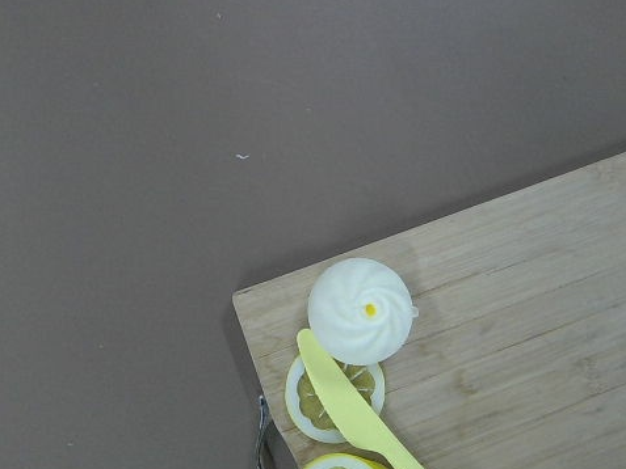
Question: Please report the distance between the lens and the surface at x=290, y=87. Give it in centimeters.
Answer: 39.1 cm

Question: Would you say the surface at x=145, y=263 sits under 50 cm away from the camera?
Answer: yes

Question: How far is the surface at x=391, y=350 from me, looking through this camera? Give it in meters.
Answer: 0.335 m

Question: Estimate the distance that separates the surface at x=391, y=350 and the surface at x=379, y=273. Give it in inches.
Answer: 1.7 in

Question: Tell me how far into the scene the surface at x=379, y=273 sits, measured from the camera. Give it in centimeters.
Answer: 33.7 cm

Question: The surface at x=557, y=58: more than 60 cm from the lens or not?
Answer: no

